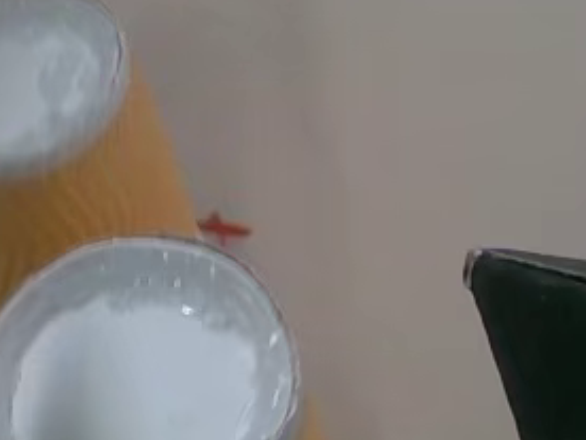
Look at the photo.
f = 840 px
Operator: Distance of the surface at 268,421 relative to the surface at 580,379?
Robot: Around 49 mm.
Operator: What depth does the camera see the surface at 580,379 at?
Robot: Around 86 mm.
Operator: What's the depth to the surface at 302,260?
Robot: Around 238 mm.
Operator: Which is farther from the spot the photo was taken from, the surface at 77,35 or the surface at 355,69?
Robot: The surface at 355,69.
